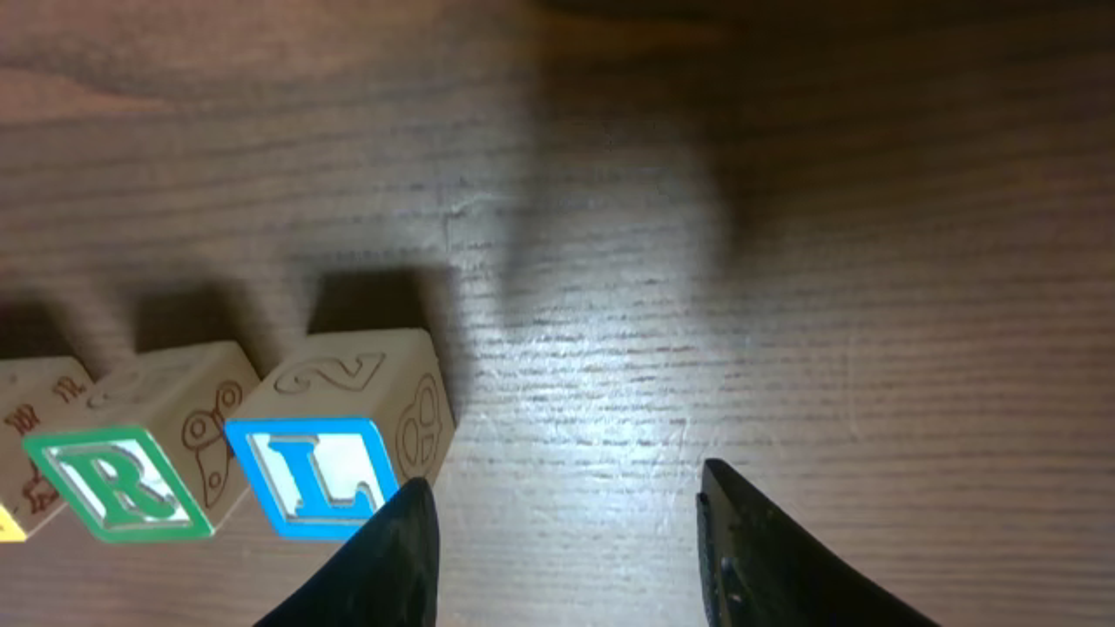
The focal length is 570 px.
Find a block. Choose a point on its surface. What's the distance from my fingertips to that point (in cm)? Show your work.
Where the fingertips would meet: at (550, 518), depth ≈ 9.5 cm
Block: at (342, 427), depth ≈ 9.6 cm
Ahead = object depth − fingertip depth = 9.6 − 9.5 = 0.1 cm
Right of the fingertips ≈ -3.6 cm
Down from the fingertips ≈ -1.5 cm
Straight-line distance = √(ahead² + right² + down²) = √(0.1² + (-3.6)² + (-1.5)²) = 3.9 cm
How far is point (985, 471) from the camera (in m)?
0.122
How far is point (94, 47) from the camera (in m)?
0.101
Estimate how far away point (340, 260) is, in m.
0.116
